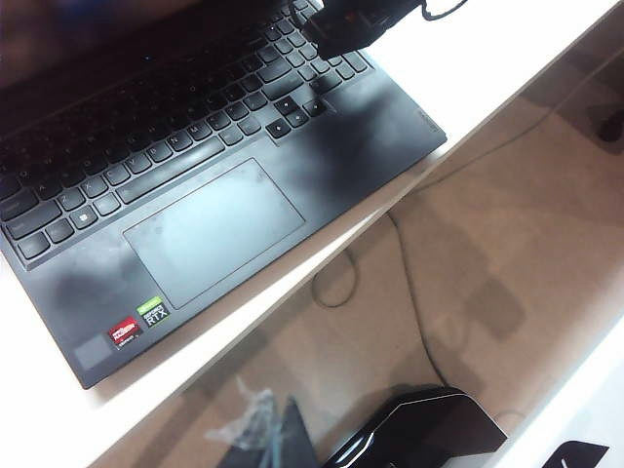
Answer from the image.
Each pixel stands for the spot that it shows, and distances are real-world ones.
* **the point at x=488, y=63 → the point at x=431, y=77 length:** 70 mm
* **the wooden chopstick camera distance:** No wooden chopstick visible
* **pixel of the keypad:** x=147, y=127
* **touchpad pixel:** x=214, y=229
